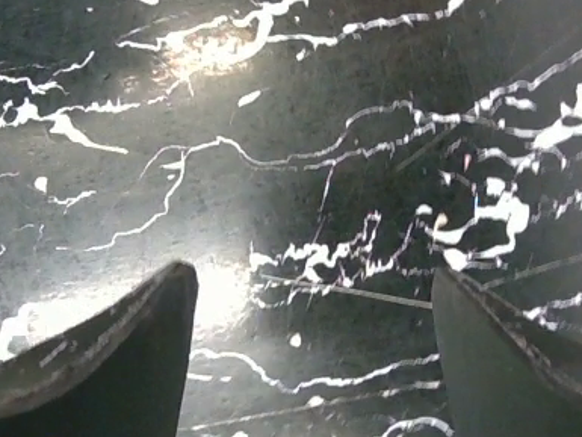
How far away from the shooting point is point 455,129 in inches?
9.45

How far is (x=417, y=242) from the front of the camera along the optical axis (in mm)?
243

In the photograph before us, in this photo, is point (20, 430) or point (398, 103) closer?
point (20, 430)

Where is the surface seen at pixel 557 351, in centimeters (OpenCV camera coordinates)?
(4.0, 2.0, 8.8)

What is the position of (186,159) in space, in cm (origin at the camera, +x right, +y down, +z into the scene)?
(-4.3, -2.5, 24.9)

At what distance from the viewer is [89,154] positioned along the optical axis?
0.252 meters

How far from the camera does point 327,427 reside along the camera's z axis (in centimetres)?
25.0

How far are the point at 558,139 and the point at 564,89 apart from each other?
0.068ft

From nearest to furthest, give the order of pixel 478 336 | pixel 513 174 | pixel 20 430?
pixel 20 430 < pixel 478 336 < pixel 513 174

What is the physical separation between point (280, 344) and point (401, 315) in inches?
2.04

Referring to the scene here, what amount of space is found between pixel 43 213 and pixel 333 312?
0.129 m

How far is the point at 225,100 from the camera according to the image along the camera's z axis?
0.247 metres

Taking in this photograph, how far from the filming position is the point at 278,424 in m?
0.251

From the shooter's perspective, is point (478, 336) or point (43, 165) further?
point (43, 165)

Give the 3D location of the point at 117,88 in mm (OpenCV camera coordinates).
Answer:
(-73, -55, 250)

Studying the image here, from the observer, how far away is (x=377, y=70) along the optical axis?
24.1cm

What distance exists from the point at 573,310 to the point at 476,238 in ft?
0.164

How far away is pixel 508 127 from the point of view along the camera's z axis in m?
0.238

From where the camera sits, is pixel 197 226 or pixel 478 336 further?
pixel 197 226

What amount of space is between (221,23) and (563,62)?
0.142 meters

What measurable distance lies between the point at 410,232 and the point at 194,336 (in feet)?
0.329

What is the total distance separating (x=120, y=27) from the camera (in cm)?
24.9

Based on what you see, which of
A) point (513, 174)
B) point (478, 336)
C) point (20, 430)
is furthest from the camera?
point (513, 174)
